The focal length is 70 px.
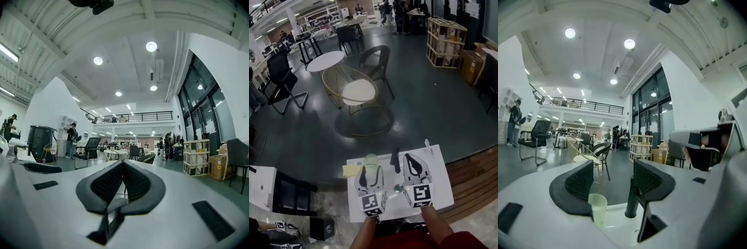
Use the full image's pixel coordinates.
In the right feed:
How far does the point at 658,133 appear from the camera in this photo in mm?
3091

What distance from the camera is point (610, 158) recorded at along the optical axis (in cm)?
233.2

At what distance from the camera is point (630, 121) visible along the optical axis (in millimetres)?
5508

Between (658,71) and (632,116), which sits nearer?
(658,71)

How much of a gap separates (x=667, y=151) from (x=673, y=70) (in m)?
2.873

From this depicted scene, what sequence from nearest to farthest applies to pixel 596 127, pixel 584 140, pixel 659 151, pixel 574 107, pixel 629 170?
pixel 629 170 < pixel 659 151 < pixel 584 140 < pixel 574 107 < pixel 596 127

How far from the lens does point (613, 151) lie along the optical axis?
3.527 meters

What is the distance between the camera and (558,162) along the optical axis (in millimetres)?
1216

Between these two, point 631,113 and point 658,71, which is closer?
point 658,71

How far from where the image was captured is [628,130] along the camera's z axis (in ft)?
17.569

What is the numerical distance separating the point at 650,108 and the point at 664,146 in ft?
7.444

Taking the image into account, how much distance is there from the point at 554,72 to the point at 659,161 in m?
8.194

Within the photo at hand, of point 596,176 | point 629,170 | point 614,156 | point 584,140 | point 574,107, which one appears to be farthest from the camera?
point 574,107

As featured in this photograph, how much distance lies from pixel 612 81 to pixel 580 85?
2841mm

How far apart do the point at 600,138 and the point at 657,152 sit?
17.648ft

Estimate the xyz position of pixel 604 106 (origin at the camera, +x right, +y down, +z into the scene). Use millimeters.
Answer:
(-1496, -1482, 5840)

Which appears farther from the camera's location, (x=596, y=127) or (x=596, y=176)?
(x=596, y=127)

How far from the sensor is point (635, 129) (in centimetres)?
505.4

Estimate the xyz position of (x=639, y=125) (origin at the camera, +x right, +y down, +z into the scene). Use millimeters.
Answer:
(1088, 47, 4600)

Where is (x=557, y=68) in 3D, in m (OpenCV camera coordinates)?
(-4.663, -4.154, 3.316)

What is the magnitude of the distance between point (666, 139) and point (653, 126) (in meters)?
0.915

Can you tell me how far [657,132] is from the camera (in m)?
3.190

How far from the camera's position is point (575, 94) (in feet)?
18.339
